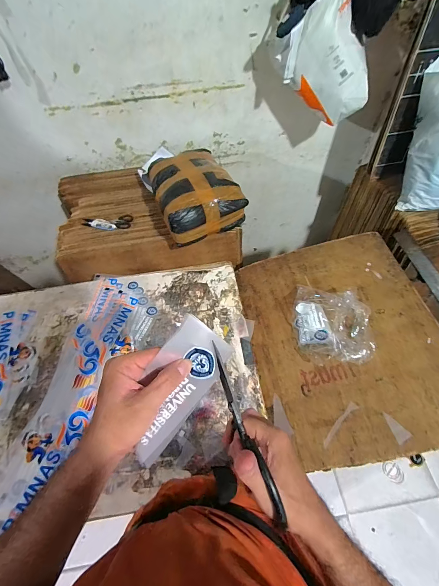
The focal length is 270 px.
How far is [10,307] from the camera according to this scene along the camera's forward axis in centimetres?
83.5

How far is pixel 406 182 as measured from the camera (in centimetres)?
88.9

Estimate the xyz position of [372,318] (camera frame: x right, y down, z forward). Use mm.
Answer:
(395, 67, 704)

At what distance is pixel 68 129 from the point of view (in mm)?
979

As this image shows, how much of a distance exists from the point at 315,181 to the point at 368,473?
52.63 inches

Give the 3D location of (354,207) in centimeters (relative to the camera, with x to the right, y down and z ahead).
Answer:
(56.8, -35.9, 114.7)

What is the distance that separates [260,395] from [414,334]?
40.1cm

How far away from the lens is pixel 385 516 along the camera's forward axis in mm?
1131

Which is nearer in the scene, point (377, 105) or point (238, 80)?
point (238, 80)

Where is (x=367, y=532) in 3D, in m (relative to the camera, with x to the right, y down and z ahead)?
(0.601, 0.972, 1.109)

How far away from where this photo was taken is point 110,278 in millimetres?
868

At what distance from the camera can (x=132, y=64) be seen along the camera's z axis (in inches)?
33.22

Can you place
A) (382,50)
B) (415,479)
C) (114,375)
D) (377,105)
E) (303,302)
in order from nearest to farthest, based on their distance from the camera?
1. (114,375)
2. (303,302)
3. (382,50)
4. (377,105)
5. (415,479)

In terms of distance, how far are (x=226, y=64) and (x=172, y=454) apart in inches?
44.59

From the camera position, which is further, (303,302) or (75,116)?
(75,116)

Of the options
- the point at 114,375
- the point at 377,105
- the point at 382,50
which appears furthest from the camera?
the point at 377,105

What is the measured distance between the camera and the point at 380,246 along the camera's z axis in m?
0.794

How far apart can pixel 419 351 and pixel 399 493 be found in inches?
36.63

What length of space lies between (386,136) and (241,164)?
1.746 ft

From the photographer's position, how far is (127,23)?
767 mm

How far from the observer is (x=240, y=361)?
27.94 inches

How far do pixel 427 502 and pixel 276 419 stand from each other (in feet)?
3.456

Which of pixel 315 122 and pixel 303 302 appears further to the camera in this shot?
pixel 315 122
